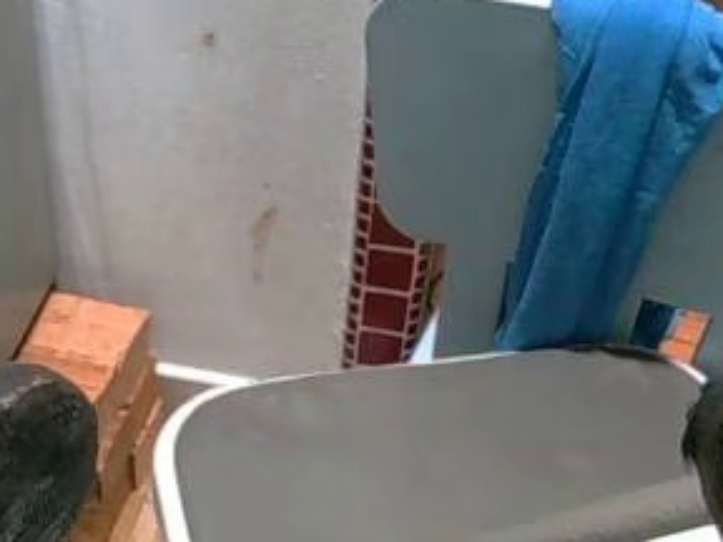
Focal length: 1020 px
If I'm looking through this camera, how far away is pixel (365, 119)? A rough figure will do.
Estimated at 37 inches.
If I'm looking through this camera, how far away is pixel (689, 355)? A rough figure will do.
Estimated at 28 inches.
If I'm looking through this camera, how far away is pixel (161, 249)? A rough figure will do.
Estimated at 42 inches.
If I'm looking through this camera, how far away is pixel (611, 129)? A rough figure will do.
Estimated at 23 inches.
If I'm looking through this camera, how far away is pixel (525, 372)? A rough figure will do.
Estimated at 26 inches.
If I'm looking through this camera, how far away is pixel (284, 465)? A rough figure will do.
Estimated at 23 inches.
